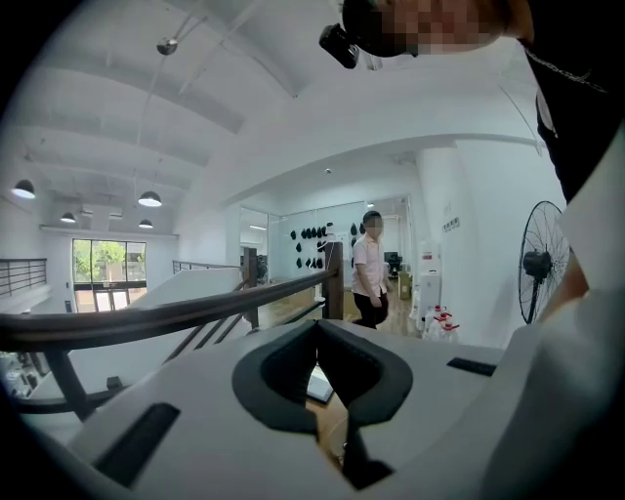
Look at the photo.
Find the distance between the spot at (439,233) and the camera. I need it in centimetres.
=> About 166.9 cm
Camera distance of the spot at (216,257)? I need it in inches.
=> About 112.3 in
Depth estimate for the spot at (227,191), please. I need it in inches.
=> About 89.5 in
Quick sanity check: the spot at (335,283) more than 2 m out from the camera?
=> No
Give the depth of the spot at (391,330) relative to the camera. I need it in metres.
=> About 1.917 m
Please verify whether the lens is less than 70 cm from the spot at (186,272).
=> No
